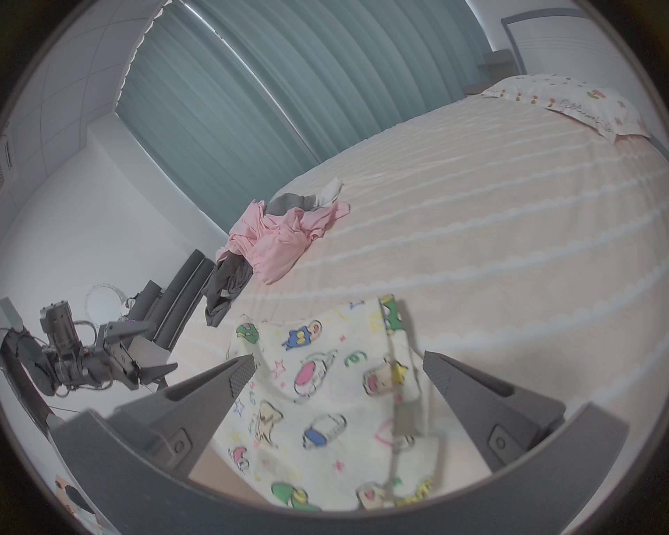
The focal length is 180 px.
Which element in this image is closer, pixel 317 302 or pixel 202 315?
pixel 317 302

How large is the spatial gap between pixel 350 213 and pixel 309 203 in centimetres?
16.5

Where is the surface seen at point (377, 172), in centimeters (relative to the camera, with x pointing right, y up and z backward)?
(13.2, 29.0, -50.0)

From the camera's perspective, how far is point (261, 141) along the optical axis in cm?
132.3

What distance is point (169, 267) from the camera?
164.6cm

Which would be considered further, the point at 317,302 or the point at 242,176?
the point at 242,176

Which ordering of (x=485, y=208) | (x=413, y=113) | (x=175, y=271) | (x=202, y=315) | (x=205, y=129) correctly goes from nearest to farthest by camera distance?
(x=485, y=208)
(x=202, y=315)
(x=413, y=113)
(x=205, y=129)
(x=175, y=271)

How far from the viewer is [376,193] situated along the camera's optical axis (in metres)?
0.417

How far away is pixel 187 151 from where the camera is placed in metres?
1.387

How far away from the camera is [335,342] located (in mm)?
191

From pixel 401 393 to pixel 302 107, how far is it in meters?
1.668

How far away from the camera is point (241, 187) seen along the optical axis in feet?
5.609

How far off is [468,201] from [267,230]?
0.449m

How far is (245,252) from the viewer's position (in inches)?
19.94

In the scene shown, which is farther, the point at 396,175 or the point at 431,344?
the point at 396,175

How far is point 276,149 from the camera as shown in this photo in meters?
1.373

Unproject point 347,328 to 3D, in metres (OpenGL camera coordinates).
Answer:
(0.014, -0.068, -0.194)

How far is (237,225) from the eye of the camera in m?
0.528

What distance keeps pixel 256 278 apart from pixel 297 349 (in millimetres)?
349

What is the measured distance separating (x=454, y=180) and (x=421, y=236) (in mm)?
158

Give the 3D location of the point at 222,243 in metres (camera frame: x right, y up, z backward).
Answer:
(-1.544, 0.337, -2.239)

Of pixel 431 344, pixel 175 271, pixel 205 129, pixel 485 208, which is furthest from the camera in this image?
pixel 175 271

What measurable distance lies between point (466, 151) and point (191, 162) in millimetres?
2394
